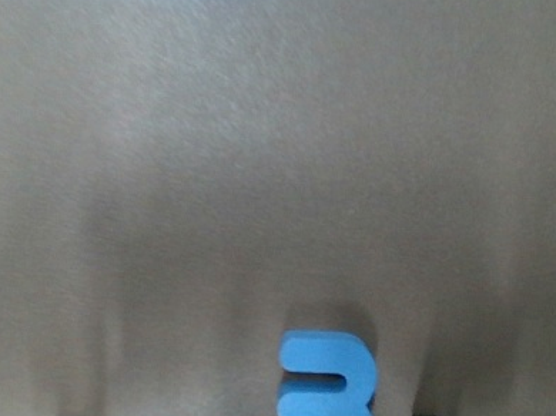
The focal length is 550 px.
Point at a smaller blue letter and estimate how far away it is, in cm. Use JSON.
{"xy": [330, 412], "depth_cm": 13.8}
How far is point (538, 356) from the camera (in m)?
0.145
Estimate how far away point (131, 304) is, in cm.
14.3
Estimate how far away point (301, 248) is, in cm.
14.1
